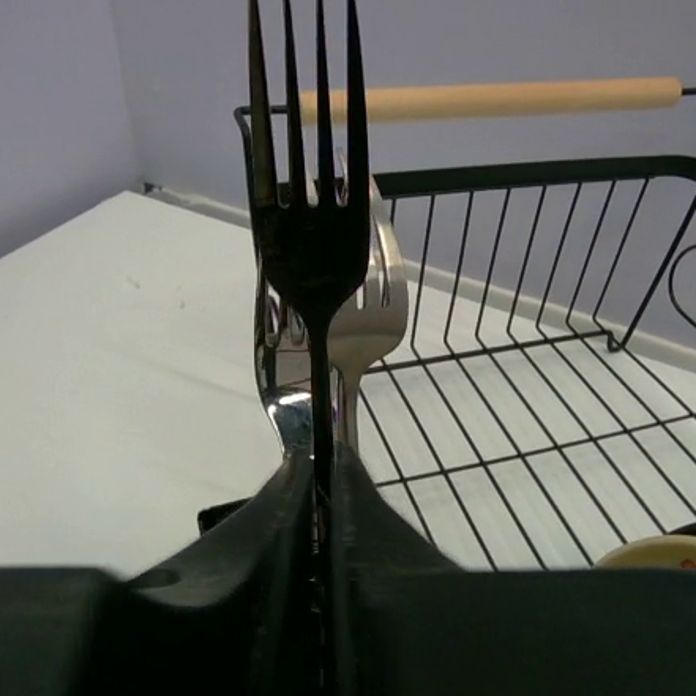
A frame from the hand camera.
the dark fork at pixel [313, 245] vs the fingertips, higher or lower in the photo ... Higher.
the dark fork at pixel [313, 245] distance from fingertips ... 5.2 cm.
